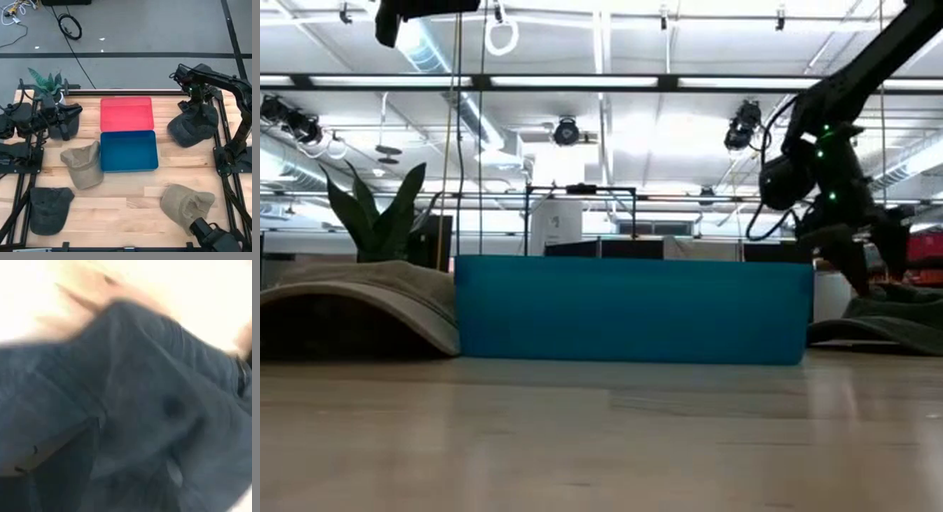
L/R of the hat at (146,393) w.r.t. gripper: left
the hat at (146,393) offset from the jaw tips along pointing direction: 6 centimetres
